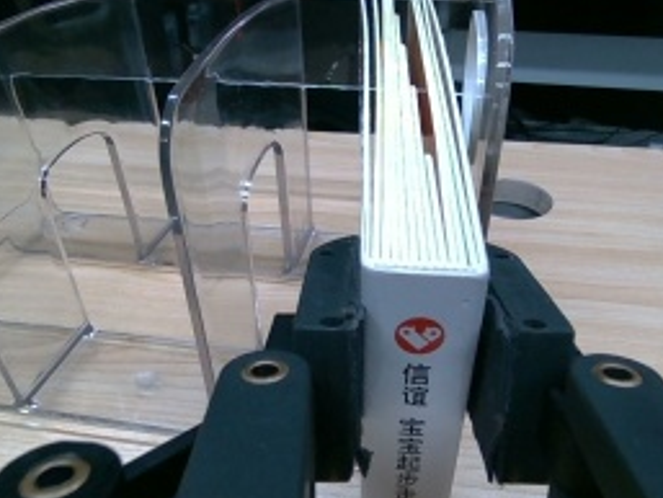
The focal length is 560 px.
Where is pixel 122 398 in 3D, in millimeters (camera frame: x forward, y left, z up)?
(225, 82, -59)

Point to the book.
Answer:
[416, 153]

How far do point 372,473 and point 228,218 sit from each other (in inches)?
4.43

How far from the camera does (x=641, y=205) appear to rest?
0.329 metres

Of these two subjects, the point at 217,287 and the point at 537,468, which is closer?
the point at 537,468

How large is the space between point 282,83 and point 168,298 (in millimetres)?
115

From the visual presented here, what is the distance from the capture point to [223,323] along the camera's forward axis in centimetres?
18.2

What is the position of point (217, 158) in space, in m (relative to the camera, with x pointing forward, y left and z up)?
(0.175, 0.034, 0.028)

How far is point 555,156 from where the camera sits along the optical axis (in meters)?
0.386

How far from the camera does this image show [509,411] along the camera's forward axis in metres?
0.075

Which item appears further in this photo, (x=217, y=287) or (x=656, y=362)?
(x=656, y=362)

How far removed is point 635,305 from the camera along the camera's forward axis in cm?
25.6

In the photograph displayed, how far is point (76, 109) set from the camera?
0.827 ft

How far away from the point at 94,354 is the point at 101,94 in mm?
122

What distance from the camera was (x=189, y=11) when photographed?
262 millimetres

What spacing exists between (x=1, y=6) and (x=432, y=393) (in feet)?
0.949

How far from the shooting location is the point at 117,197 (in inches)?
14.23

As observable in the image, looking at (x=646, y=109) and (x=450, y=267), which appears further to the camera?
(x=646, y=109)
